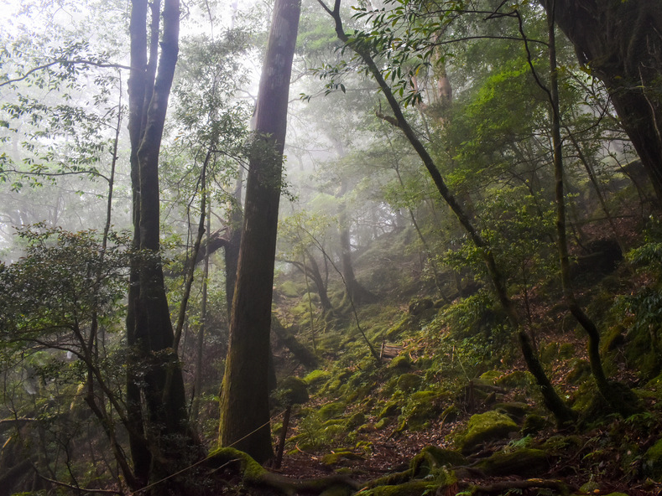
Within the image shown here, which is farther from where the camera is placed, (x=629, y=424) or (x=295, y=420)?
(x=295, y=420)

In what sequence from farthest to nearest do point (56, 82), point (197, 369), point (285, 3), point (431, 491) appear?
point (197, 369)
point (285, 3)
point (56, 82)
point (431, 491)

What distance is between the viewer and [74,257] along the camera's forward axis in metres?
4.89

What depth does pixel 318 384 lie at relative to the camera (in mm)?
11073

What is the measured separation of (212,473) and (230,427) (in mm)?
853

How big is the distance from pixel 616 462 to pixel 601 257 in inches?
261

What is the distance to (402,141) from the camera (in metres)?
13.2

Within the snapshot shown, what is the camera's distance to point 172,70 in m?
7.20

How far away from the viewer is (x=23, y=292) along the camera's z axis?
4.50m

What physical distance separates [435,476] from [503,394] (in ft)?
12.2

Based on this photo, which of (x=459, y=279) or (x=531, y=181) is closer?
(x=531, y=181)

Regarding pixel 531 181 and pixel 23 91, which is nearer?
pixel 531 181

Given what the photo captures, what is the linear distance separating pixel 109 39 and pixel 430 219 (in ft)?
36.6

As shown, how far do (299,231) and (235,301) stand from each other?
8.47m

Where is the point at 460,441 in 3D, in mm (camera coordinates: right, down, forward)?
(1666, 2487, 5120)

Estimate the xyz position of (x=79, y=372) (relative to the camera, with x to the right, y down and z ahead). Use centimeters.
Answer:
(-297, 147, 487)

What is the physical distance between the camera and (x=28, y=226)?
5.10 meters

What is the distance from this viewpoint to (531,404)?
6005 millimetres

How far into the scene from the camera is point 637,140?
6116mm

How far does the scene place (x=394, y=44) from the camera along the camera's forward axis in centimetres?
394

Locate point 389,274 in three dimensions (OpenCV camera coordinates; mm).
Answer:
(2590, 1159, 17560)

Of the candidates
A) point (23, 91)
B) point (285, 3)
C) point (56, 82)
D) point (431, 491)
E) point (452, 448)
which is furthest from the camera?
point (23, 91)

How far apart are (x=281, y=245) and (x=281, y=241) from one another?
0.16 metres
